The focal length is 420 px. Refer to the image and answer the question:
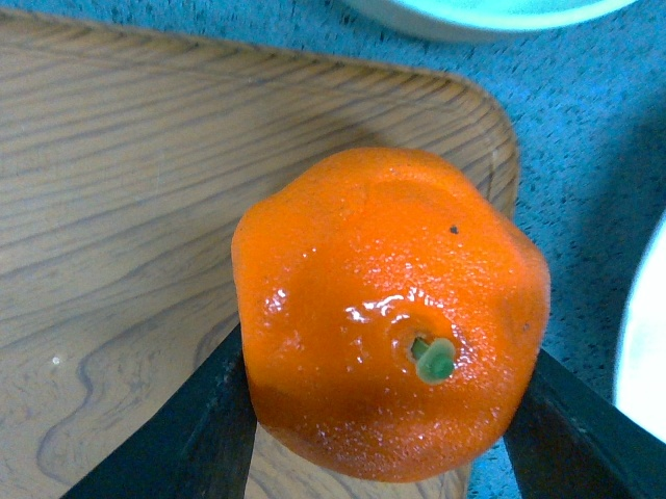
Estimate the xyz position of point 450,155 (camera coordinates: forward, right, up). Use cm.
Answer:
(14.0, 4.0, 3.4)

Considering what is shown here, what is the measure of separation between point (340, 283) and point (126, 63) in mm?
106

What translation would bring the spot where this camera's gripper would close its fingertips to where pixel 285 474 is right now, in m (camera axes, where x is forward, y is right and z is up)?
(0.047, -0.027, -0.060)

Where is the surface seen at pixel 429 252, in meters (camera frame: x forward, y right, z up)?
(0.071, 0.017, 0.001)

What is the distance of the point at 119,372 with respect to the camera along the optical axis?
5.35 inches

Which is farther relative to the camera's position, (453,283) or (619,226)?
(619,226)

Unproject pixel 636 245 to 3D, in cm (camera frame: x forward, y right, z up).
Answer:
(16.2, 12.0, 0.4)

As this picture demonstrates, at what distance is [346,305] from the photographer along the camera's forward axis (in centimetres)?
7.2

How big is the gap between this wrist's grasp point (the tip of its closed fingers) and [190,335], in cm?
6.8

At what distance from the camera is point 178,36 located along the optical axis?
129 millimetres

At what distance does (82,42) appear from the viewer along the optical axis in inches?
4.91

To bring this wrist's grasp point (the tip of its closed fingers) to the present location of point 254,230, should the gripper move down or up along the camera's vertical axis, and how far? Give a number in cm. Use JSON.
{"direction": "up", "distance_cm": 2.3}

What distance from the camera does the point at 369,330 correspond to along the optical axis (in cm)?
7.1

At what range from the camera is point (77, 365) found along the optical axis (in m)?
0.134

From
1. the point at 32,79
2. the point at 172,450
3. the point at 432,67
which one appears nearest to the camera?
the point at 172,450

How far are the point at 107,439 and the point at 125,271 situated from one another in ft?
0.188

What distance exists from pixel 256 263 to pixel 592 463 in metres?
0.063

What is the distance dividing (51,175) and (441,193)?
11.9cm

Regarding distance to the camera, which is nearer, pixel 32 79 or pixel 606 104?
pixel 32 79

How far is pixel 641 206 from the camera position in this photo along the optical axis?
0.160 m

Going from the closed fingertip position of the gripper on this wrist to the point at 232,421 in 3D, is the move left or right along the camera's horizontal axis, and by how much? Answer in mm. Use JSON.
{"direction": "left", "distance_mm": 28}

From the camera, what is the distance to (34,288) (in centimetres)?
13.0

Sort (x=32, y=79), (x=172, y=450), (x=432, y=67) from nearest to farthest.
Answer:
1. (x=172, y=450)
2. (x=32, y=79)
3. (x=432, y=67)

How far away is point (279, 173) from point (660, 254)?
12.2 centimetres

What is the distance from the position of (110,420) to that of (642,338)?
17.6 cm

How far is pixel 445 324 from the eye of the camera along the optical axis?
0.231ft

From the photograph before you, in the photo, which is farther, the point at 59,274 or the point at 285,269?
the point at 59,274
